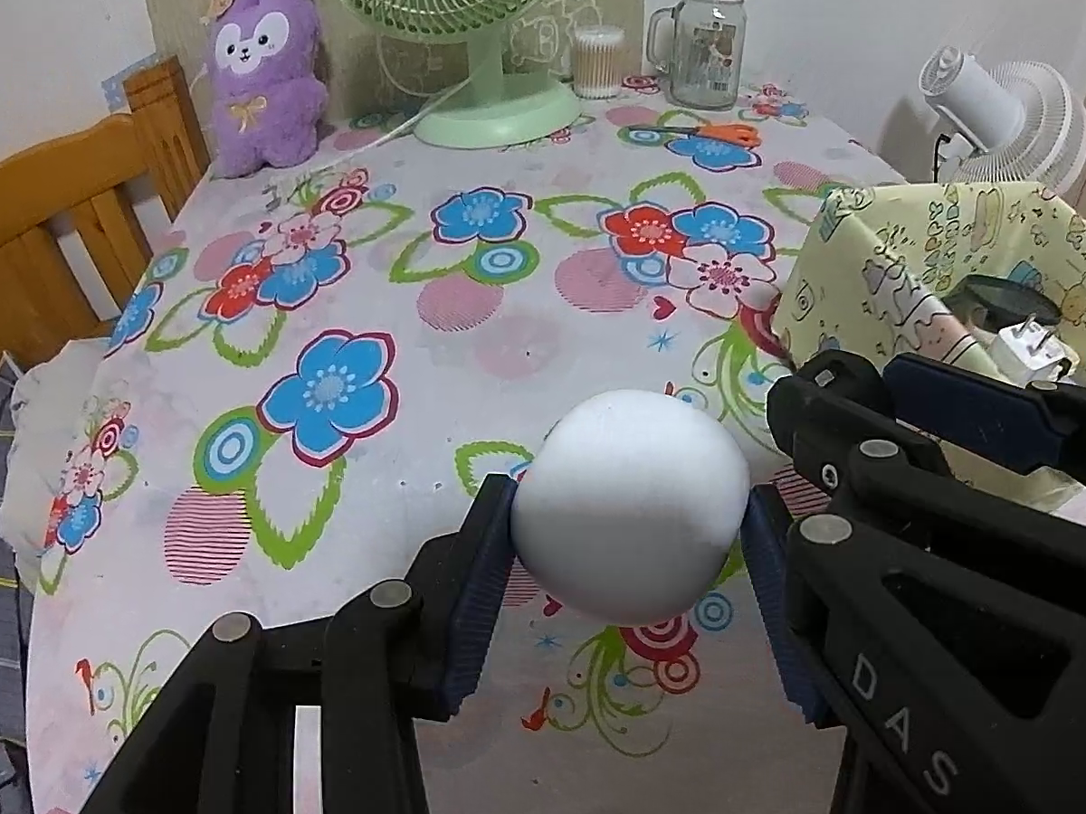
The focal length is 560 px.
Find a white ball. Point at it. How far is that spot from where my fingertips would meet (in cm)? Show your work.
Where the fingertips would meet: pixel (626, 491), depth ≈ 13.1 cm
White ball: pixel (628, 507), depth ≈ 10.4 cm
Ahead = object depth − fingertip depth = 10.4 − 13.1 = -2.7 cm
Right of the fingertips ≈ 0.0 cm
Down from the fingertips ≈ -0.4 cm
Distance = √(ahead² + right² + down²) = √((-2.7)² + 0.0² + (-0.4)²) = 2.7 cm
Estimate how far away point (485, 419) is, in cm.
26.1
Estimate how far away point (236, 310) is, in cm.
31.4
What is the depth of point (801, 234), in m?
0.385
